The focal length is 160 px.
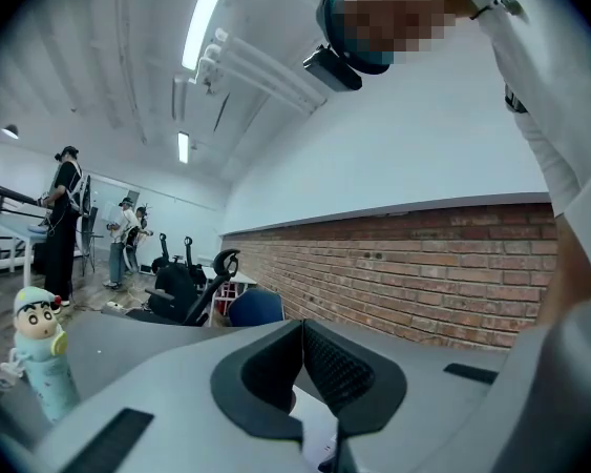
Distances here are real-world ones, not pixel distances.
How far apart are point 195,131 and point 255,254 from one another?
2.711 metres

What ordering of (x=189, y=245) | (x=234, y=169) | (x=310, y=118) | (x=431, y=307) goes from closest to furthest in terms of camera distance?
1. (x=431, y=307)
2. (x=310, y=118)
3. (x=189, y=245)
4. (x=234, y=169)

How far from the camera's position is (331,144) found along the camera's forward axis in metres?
1.306

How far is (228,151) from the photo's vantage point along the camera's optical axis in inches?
134.14

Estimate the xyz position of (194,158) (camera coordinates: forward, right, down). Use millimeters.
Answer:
(3795, -2818, -2198)

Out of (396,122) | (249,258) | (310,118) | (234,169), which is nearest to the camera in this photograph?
(396,122)

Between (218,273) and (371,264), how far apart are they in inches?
35.04

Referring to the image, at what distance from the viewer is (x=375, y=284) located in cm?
82.8

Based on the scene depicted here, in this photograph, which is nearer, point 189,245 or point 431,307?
point 431,307

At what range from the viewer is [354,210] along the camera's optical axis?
0.922 metres

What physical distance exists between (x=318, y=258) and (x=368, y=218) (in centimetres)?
50.8

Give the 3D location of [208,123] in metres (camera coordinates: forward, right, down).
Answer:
(2.295, -1.553, -2.007)

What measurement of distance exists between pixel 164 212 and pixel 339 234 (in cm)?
517.0

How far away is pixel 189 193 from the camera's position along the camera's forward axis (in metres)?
4.362

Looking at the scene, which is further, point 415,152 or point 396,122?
point 396,122

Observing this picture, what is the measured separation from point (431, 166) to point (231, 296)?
2.298m

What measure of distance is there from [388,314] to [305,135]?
2.019 metres

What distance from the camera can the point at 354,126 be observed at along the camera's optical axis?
3.686 feet

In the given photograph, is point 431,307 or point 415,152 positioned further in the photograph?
point 415,152

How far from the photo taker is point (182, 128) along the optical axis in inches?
92.72

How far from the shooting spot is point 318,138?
1513 millimetres

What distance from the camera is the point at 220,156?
3594 millimetres

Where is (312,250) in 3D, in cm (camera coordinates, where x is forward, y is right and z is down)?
(135.2, 14.5, 12.3)
